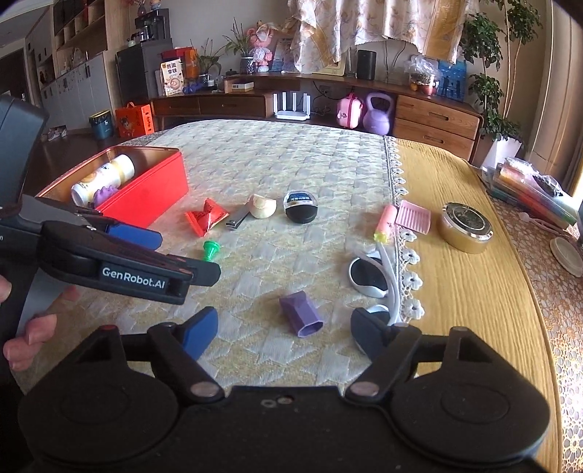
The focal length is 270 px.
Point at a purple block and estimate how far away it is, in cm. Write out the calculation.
Location: (302, 314)
Edge pixels: (291, 294), (312, 334)
Span in the image = √((312 - 291)² + (334 - 294)²) = 45 px
Actual span ≈ 3.5 cm
Depth = focal length × actual span / span in the image = 270 × 3.5 / 45 = 21.0 cm
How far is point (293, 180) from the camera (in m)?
0.379
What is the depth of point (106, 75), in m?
1.898
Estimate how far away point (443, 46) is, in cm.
106.2
